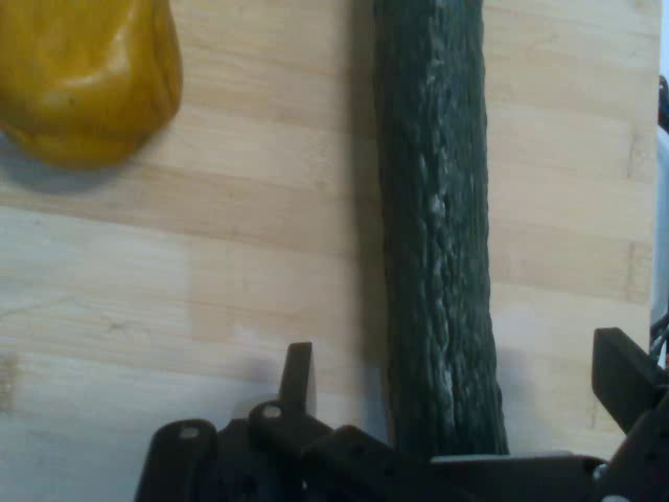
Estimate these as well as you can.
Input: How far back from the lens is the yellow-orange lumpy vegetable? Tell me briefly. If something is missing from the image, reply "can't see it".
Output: I'd estimate 7.2 inches.
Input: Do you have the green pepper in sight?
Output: No.
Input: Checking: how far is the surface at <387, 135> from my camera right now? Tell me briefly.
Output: Approximately 8.2 inches.
